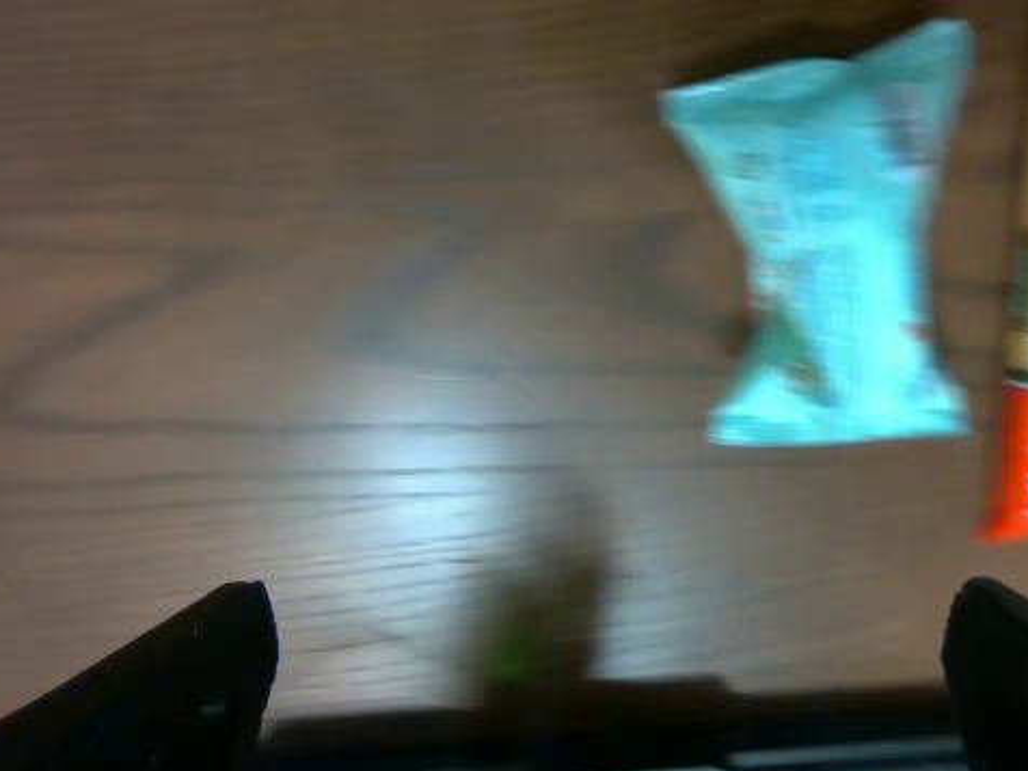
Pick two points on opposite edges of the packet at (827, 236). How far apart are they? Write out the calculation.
Real span ≈ 11.6 cm
Edge pixels: (814, 60), (844, 441)
Span in pixels = √((844 - 814)² + (441 - 60)²) = 382 px
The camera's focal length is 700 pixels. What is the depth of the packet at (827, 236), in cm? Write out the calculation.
Depth = focal length · real span / span in pixels = 700 · 11.6 / 382 = 21.3 cm
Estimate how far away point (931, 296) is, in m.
0.246
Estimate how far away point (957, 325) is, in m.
0.248
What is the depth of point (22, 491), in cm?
26.5
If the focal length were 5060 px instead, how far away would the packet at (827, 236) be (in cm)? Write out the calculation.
Depth = focal length · real span / span in pixels = 5060 · 11.6 / 382 = 153.7 cm
